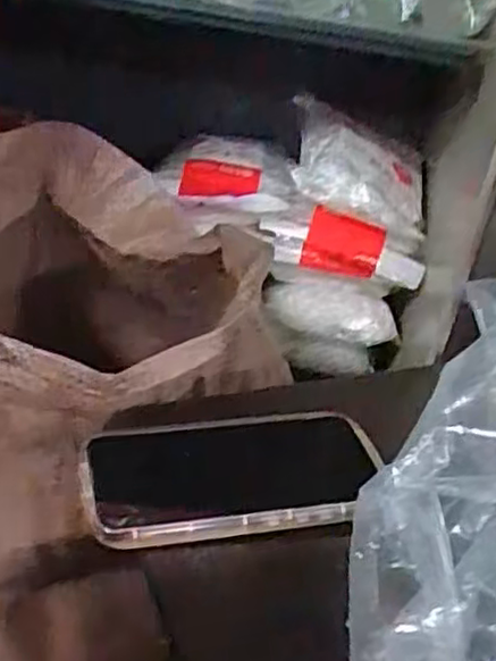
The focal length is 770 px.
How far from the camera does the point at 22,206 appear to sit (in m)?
0.723

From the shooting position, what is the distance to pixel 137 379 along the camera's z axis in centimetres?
44.6

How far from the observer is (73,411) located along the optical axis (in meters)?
0.459

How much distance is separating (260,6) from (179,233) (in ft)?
0.911

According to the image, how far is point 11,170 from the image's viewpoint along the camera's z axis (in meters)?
0.701

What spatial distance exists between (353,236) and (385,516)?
592 millimetres

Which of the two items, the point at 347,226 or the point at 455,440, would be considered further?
the point at 347,226

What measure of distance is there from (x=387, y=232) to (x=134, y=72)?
14.20 inches

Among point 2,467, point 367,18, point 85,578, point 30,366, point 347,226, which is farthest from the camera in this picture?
point 347,226

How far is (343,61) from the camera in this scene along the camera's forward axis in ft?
2.913

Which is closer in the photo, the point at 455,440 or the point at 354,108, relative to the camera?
the point at 455,440

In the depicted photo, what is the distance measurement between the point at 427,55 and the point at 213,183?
10.48 inches

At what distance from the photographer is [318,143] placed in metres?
0.930

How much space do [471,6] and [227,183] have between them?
30.9 cm

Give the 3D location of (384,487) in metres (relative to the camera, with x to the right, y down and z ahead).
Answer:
(0.064, 0.075, 0.362)

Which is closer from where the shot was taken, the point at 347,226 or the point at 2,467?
the point at 2,467

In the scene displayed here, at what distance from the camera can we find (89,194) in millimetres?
729

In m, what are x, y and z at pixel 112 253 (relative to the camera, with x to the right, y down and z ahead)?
(-0.134, -0.075, 0.764)

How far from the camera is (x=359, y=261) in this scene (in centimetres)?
92.9

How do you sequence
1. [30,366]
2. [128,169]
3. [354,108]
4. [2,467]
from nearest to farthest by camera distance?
[30,366], [2,467], [128,169], [354,108]

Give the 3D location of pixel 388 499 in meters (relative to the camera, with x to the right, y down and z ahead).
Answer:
(0.066, 0.079, 0.359)

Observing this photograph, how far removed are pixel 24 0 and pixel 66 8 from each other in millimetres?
44

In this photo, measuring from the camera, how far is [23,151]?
2.334 ft
